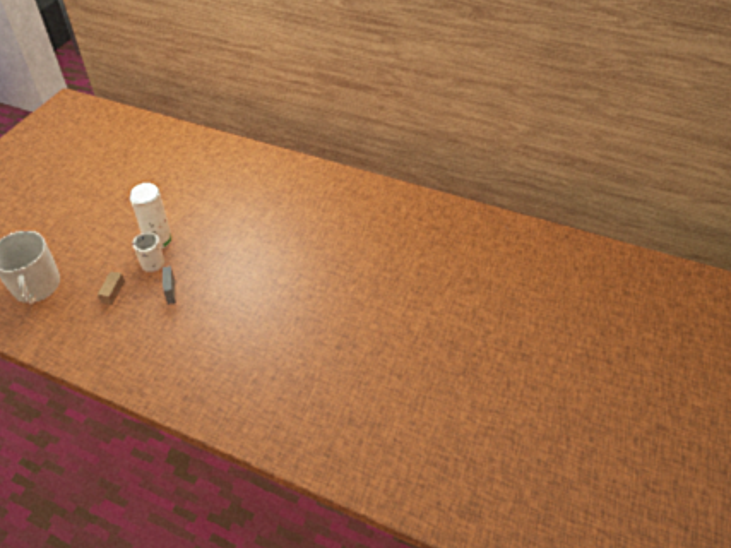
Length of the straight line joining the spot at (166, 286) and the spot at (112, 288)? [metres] 0.104
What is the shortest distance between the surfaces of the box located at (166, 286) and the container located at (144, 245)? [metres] 0.033
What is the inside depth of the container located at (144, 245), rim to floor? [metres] 0.056
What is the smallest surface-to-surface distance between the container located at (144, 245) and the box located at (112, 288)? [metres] 0.039
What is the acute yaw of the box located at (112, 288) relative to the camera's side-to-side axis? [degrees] 81
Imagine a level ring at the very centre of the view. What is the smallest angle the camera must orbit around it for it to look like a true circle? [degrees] 39
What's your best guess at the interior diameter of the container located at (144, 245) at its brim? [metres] 0.040
